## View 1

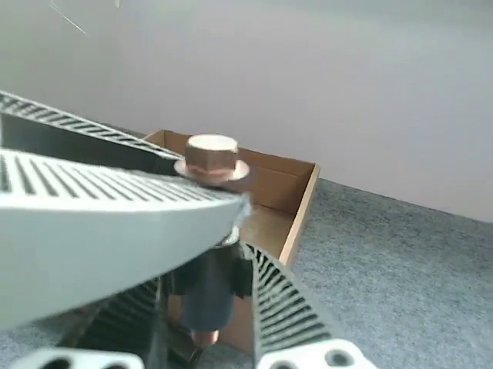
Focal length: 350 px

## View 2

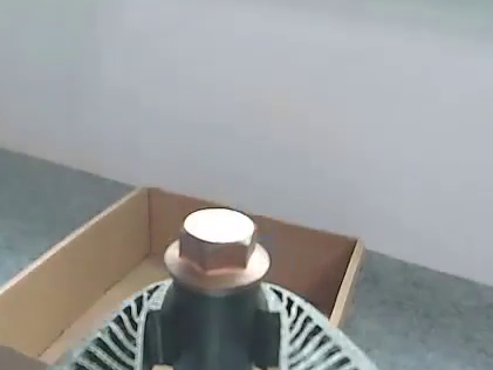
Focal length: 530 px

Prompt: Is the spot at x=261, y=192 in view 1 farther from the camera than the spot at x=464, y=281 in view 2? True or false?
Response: False.

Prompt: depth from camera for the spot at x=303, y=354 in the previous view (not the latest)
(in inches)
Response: 2.9 in.

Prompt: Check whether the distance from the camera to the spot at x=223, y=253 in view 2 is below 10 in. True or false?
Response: True.

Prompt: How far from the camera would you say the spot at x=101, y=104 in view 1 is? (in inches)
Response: 21.7 in.

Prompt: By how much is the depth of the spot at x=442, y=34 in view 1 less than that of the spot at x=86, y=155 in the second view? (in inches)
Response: 9.3 in.

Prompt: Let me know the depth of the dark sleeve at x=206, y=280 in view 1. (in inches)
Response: 4.3 in.

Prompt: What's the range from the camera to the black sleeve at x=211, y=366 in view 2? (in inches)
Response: 4.5 in.

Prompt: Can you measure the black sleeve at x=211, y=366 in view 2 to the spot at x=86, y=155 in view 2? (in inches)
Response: 20.0 in.

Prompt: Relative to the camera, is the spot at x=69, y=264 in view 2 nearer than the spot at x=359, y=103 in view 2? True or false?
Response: True.

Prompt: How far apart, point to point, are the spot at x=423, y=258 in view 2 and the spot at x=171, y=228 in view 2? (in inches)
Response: 9.0 in.

